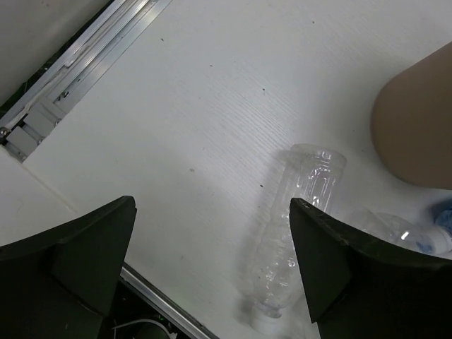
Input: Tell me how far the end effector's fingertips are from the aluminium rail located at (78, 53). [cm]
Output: about 32.6 centimetres
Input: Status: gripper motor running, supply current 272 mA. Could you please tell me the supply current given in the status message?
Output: 272 mA
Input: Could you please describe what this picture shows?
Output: Two black gripper fingers reach over a pale surface holding clear plastic bottles and a brownish rounded object, with metal rails along the edges.
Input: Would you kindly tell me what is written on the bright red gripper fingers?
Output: The gripper fingers are black, not red.
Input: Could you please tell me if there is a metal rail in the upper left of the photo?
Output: Yes, there is.
